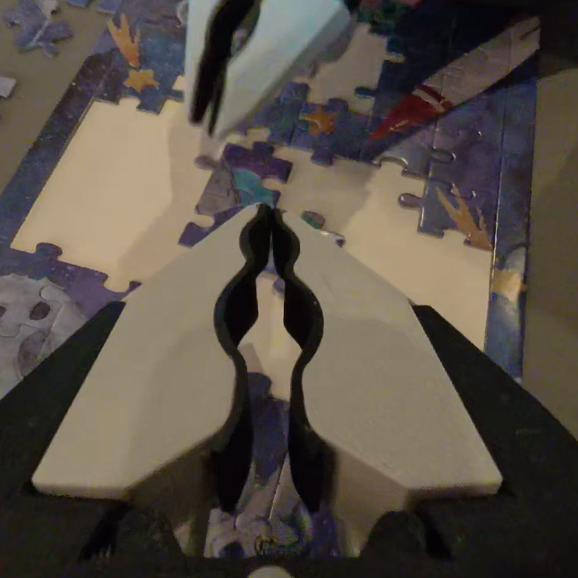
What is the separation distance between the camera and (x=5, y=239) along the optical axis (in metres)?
0.19

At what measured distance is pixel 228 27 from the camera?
0.574 ft

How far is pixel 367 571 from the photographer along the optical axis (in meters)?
0.05

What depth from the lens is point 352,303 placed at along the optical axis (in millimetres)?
98

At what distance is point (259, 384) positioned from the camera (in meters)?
0.18

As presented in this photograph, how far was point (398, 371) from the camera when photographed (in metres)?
0.08

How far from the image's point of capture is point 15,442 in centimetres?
7.0

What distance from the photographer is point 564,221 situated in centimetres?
21.4
